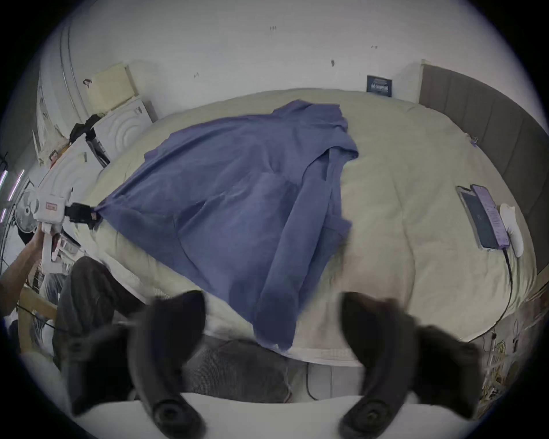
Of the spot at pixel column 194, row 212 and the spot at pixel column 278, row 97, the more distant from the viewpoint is the spot at pixel column 278, row 97.
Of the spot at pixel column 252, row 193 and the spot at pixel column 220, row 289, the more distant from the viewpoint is the spot at pixel column 252, row 193.
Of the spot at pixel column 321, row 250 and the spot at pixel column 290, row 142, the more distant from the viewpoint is the spot at pixel column 290, row 142.
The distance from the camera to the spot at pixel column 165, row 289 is 17.8cm.
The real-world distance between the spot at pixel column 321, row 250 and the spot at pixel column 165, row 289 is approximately 20.8cm.
